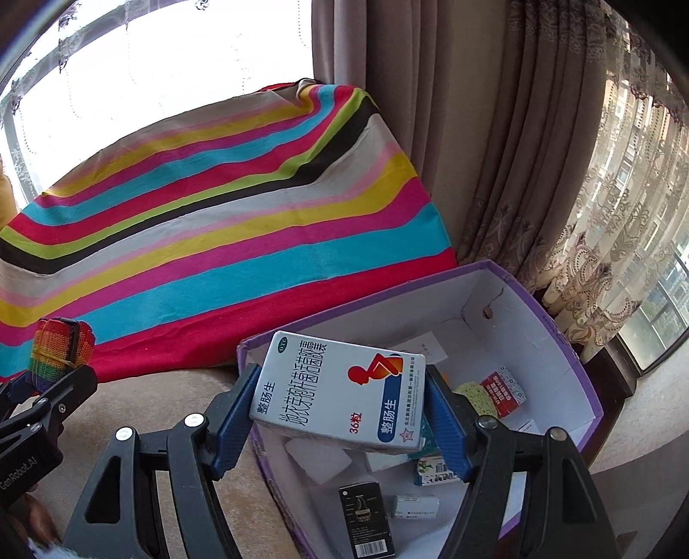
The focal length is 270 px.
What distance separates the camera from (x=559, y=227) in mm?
595

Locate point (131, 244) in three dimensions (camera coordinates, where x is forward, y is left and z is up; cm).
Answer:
(33.8, 34.9, 8.9)

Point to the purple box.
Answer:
(573, 357)

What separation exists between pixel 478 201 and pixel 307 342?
983mm

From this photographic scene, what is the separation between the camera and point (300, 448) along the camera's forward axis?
0.777 feet

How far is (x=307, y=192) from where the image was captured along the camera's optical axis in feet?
1.323

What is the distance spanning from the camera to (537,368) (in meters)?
0.247

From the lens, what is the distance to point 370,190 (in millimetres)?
369

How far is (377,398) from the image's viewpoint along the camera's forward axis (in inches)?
3.64

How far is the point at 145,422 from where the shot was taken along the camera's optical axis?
128mm

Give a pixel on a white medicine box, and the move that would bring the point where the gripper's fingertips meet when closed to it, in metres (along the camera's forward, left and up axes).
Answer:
[340,396], offset (-0.036, 0.001, 0.000)

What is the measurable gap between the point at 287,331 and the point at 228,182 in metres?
0.371

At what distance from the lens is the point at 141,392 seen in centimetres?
15.5

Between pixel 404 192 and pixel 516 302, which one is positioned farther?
pixel 404 192

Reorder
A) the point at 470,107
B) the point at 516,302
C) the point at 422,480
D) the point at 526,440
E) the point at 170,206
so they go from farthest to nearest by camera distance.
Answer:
the point at 470,107, the point at 170,206, the point at 516,302, the point at 422,480, the point at 526,440

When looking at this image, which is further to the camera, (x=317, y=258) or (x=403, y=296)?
(x=317, y=258)

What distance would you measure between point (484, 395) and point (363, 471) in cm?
16.5

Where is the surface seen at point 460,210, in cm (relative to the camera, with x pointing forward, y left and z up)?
(88.7, -45.3, 32.8)

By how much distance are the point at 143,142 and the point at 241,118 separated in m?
0.259
